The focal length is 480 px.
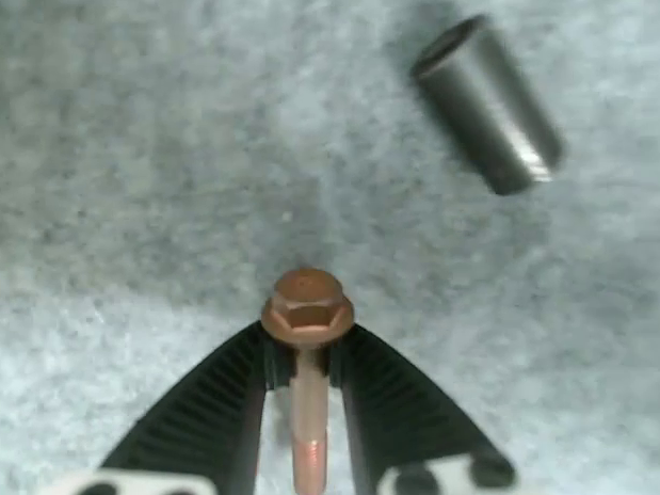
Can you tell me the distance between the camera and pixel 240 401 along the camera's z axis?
95 mm

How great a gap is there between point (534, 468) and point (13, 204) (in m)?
0.18

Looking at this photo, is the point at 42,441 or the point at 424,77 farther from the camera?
the point at 42,441

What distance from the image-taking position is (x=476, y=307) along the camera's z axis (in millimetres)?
135

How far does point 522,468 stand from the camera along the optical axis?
6.51 inches

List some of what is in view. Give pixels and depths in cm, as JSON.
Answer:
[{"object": "copper bolt", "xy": [307, 305], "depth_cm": 10.5}]

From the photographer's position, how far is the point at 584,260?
0.426ft

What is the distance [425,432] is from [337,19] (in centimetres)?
8.2

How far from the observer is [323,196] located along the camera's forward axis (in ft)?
0.38

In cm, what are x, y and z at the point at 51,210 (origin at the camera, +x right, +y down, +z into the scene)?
(-6.6, -0.9, 11.4)

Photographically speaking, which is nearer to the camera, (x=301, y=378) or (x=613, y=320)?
(x=301, y=378)

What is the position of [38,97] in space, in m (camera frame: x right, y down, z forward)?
(-0.062, -0.032, 0.103)

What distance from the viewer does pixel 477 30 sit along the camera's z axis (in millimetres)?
92

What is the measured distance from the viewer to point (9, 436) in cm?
14.5

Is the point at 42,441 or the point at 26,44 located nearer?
the point at 26,44

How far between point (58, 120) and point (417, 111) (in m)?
0.08

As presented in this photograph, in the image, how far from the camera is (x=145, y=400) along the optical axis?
0.14m

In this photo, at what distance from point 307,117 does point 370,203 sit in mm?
26
